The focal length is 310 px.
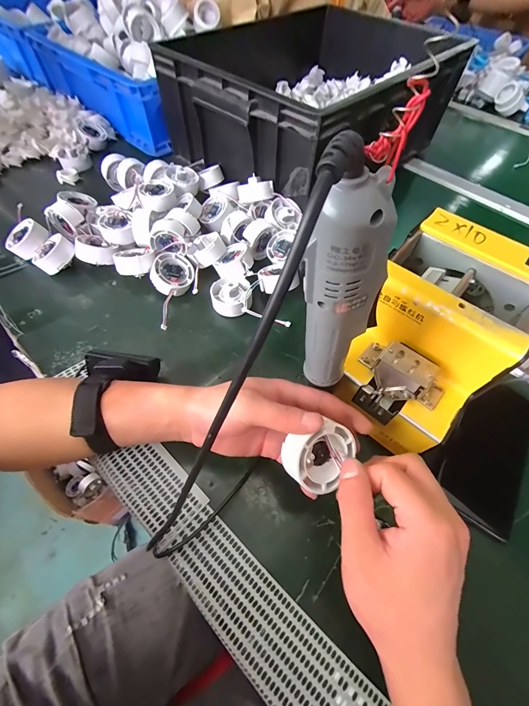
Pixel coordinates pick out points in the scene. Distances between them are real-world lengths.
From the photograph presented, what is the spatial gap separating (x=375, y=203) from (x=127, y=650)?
1.689 ft

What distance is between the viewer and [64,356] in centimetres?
36.8

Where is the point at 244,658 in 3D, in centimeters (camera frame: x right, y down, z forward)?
(-1.5, 23.1, 23.1)

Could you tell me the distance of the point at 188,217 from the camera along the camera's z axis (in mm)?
450

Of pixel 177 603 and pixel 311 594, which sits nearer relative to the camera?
pixel 311 594

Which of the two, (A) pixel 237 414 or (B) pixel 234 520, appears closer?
(A) pixel 237 414

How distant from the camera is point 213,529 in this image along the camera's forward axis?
274 millimetres

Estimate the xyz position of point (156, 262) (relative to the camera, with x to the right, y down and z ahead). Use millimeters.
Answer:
(-141, -119, 399)

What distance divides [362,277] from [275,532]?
0.241m

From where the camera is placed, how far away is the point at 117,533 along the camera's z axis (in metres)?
0.922

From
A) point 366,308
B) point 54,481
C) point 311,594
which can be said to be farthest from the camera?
point 54,481

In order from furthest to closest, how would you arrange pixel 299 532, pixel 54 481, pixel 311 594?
1. pixel 54 481
2. pixel 299 532
3. pixel 311 594

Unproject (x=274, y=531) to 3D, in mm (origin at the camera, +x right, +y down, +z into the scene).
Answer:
(9, 163, 280)

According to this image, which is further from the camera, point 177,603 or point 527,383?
point 177,603

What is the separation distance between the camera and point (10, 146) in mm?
610

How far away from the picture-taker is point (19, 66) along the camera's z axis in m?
0.798

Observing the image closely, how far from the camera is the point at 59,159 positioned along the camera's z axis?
59.0cm

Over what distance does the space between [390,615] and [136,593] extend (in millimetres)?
361

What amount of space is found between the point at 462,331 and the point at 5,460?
40.0cm

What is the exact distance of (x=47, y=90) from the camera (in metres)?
0.734

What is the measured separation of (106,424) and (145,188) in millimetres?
377

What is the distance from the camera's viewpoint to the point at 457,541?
0.594ft

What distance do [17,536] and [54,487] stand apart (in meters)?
0.246
